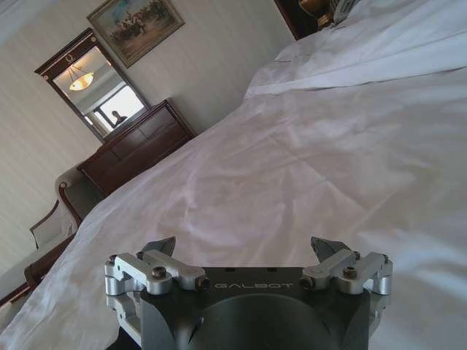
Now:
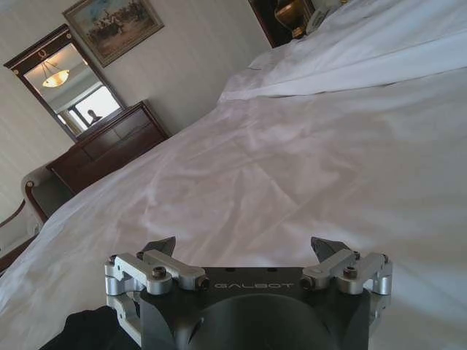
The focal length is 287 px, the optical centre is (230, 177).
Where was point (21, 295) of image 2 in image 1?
[68, 298]
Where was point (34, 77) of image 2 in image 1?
[62, 81]
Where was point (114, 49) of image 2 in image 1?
[136, 50]
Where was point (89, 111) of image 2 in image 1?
[113, 112]
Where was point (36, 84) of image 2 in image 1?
[64, 88]
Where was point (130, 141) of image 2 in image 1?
[156, 140]
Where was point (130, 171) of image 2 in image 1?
[161, 171]
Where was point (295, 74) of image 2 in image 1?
[335, 64]
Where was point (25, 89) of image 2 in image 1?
[54, 93]
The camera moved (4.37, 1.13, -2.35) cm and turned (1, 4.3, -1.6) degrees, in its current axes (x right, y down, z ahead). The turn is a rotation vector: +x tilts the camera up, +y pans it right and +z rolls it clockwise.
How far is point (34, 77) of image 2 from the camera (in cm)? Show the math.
Same point in image 1: (62, 81)
Lens distortion: small
Without the rotation = (62, 81) rotated by (-1, -4.3, 1.6) degrees = (36, 77)
Shift in x = 36 − 34 = 2 px, too small to triangulate
Estimated depth ≈ 294.1 cm
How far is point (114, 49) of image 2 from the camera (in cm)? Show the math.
Same point in image 1: (136, 50)
Lens distortion: small
Without the rotation = (136, 50) rotated by (-1, -4.3, 1.6) degrees = (116, 50)
Shift in x = 116 − 114 = 2 px, too small to triangulate
Estimated depth ≈ 303.7 cm
